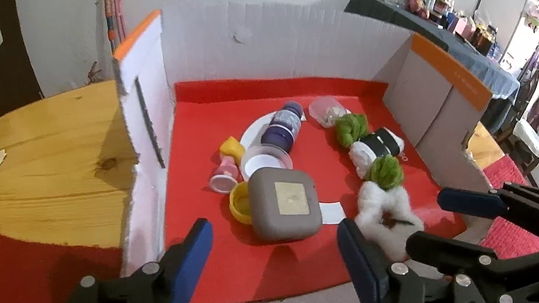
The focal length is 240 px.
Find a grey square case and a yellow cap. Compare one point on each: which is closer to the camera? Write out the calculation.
Grey square case: pixel (285, 204), depth ≈ 14.4 cm
Yellow cap: pixel (240, 201), depth ≈ 16.5 cm
Comparison: 14.4 < 16.5
Closer: grey square case
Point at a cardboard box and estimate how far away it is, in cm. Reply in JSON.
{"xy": [259, 38], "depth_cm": 20.2}
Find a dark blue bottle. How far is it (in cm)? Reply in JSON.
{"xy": [284, 130], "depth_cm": 19.2}
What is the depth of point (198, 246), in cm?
9.4
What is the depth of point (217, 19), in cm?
17.5
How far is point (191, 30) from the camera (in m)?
0.17
